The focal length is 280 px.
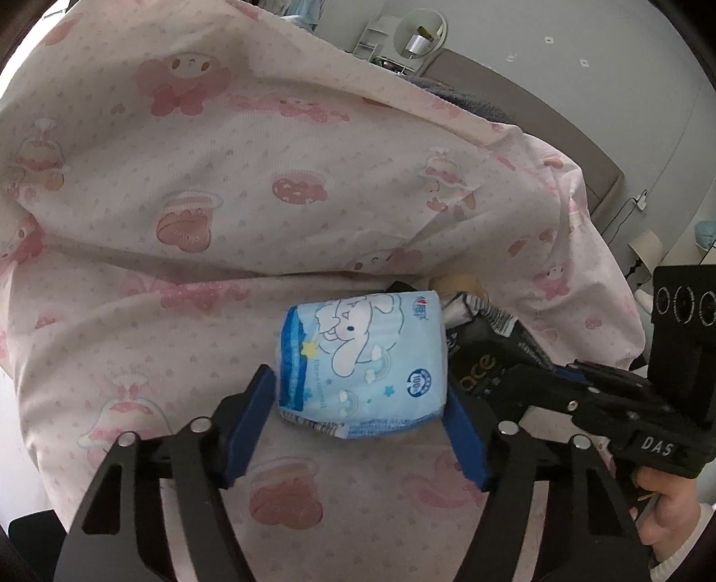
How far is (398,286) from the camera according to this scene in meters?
0.206

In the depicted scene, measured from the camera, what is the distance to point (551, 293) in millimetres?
282

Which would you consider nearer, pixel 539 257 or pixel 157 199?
pixel 157 199

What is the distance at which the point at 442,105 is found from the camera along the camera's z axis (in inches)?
7.11

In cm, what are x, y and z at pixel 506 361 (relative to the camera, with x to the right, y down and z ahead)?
(7.3, 3.4, 12.1)

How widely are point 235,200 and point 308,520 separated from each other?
15.0 cm

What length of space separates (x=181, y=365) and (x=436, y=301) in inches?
4.59

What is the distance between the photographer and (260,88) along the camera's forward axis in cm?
14.8

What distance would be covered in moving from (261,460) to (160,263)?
10.8cm

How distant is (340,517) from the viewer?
88 mm

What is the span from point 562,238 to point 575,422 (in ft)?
0.848

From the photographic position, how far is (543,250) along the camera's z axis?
0.272m

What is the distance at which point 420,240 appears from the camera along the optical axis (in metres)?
0.178

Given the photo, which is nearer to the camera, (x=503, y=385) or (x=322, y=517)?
(x=322, y=517)

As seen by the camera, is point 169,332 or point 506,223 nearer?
point 169,332

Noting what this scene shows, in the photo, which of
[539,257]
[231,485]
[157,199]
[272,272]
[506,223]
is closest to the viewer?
[231,485]

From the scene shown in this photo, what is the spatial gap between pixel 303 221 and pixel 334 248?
24 millimetres

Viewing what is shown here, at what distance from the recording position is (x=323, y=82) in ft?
0.501

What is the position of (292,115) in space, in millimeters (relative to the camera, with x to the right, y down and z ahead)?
(-41, -111, 149)

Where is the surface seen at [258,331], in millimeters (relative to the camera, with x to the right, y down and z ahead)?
(-50, 21, 136)

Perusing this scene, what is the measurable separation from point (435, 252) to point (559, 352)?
248mm

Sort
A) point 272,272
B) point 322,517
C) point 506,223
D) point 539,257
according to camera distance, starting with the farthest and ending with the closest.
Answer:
point 539,257 → point 506,223 → point 272,272 → point 322,517

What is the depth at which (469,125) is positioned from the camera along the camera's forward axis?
0.688 feet
